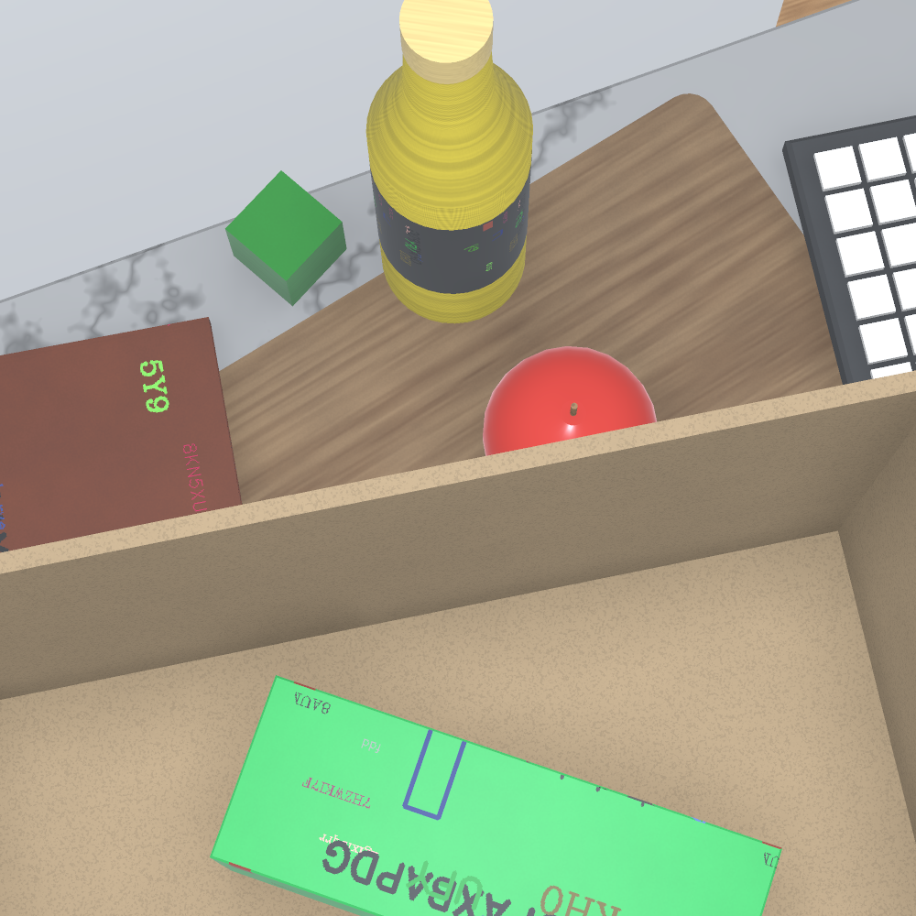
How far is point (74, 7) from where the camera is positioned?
1.315m

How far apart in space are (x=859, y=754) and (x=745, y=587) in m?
0.079

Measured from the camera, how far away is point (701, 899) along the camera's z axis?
2.678 ft

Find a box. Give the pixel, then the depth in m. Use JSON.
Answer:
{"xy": [463, 826], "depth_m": 0.823}

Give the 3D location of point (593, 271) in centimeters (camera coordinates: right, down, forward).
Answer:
(5.6, -7.8, 95.4)

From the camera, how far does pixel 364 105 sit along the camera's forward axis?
1601 millimetres

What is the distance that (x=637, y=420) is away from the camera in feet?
2.892

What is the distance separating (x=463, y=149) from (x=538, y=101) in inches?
36.95

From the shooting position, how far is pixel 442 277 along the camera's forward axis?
890mm

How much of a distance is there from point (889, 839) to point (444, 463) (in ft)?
0.758

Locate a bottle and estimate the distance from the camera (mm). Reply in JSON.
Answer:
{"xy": [451, 165], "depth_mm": 795}

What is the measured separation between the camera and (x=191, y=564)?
0.743m

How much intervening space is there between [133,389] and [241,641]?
11.7cm

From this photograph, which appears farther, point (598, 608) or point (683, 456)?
point (598, 608)

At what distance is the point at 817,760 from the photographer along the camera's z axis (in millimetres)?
901

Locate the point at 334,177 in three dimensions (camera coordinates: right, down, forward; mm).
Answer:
(-92, -209, 1708)

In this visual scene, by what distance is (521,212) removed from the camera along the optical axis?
866 millimetres

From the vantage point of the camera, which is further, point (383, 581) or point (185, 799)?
point (185, 799)

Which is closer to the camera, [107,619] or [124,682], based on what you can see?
[107,619]
